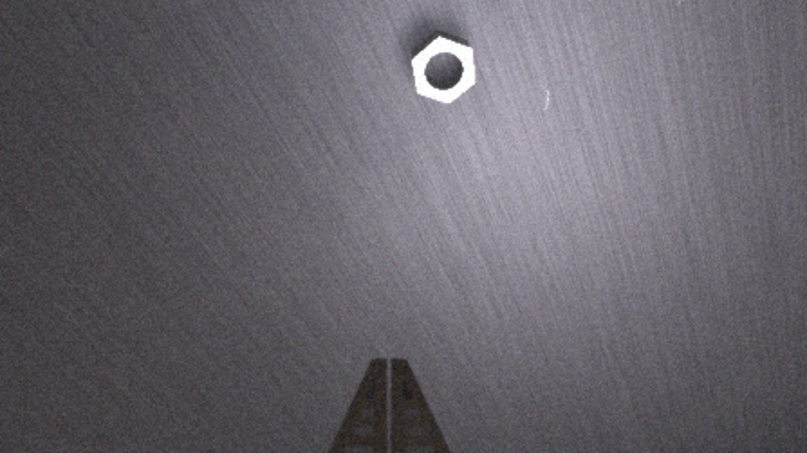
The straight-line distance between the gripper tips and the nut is 10.2cm.
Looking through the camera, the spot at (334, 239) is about 22.9cm away.
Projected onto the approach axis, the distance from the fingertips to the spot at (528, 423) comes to 10.1cm.
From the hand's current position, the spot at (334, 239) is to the left.
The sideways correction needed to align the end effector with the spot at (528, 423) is 7.3cm right.
